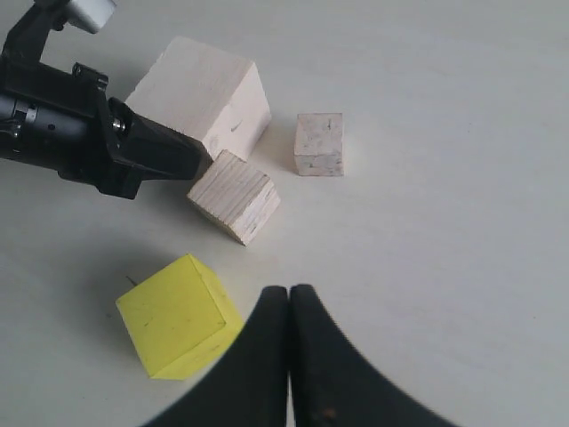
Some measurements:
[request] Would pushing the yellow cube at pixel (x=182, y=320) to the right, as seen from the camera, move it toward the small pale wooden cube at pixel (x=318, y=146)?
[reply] Yes
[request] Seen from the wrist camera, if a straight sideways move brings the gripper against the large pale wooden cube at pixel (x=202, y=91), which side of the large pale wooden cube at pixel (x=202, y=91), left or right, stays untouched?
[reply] Left
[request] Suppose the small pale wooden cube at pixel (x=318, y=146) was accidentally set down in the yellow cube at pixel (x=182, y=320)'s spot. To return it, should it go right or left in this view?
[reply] Right
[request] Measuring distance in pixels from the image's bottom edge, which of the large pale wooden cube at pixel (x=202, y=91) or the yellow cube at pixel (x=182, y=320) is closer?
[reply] The yellow cube
